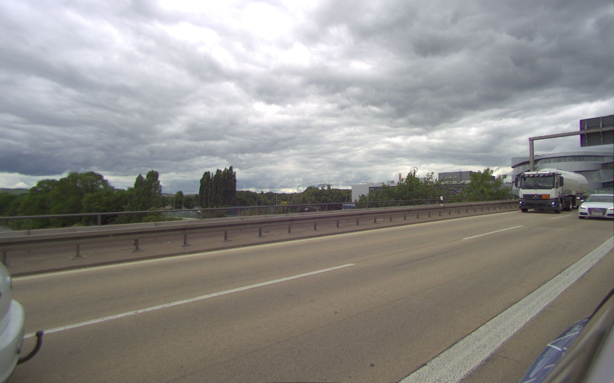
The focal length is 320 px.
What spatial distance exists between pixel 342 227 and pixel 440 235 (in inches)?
153

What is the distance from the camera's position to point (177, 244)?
9568 mm

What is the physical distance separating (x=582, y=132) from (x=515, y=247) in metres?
34.7

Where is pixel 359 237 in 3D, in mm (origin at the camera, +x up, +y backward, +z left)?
(-1670, -10990, -1950)

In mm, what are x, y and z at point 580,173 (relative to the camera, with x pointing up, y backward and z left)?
(1232, -28511, -24972)

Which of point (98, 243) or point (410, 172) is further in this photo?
point (410, 172)

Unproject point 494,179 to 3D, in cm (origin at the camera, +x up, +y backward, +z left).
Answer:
(82, -3210, -1938)

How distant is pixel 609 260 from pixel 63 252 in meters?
13.1

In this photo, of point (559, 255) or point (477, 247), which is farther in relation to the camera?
point (477, 247)

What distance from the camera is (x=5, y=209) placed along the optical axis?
2230 mm

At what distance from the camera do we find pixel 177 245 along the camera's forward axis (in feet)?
31.0

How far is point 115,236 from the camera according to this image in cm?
810

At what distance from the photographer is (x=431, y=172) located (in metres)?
36.4

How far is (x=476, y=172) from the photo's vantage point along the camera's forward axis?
3286cm

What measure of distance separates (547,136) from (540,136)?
21.5 inches

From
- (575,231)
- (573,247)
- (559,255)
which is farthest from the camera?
(575,231)

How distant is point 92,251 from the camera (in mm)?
8477

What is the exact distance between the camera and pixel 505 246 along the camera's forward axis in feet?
29.2

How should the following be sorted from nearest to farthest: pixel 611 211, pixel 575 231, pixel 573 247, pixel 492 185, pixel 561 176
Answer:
pixel 573 247 → pixel 575 231 → pixel 611 211 → pixel 561 176 → pixel 492 185

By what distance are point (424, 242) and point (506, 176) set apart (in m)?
27.6

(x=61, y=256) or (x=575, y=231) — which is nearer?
(x=61, y=256)

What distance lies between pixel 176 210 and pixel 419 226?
10159mm

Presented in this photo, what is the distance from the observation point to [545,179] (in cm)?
2468
